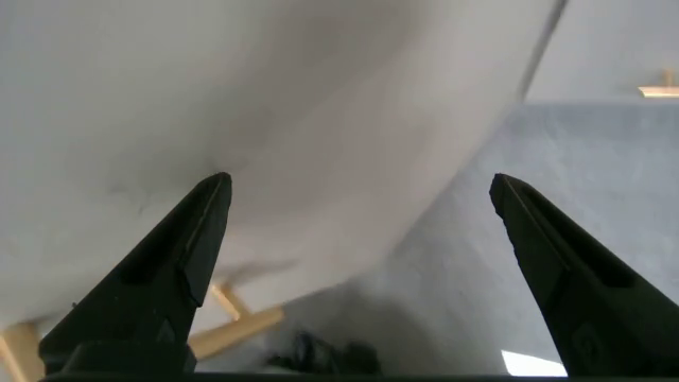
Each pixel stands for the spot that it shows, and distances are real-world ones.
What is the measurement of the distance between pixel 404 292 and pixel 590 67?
1.603 ft

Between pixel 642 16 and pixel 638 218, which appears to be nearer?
pixel 642 16

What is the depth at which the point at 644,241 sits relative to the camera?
580 mm

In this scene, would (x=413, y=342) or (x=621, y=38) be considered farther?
(x=413, y=342)

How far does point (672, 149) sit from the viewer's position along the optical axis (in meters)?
0.59

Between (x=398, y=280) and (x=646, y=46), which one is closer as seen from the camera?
(x=646, y=46)

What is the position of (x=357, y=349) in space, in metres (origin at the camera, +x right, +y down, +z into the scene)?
(0.038, 0.337, 0.723)

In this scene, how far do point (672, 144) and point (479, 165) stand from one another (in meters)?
0.31

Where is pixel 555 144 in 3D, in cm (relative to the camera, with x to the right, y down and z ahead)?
(40.7, -8.3, 64.7)

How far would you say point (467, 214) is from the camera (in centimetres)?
68.4

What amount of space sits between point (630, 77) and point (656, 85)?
4.1 cm

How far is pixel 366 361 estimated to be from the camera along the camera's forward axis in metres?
0.69

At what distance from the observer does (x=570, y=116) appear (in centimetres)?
64.6

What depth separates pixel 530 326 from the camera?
2.027 feet

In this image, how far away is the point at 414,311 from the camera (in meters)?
0.69

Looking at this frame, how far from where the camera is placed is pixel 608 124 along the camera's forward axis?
0.62 meters

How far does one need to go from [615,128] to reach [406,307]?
19.96 inches
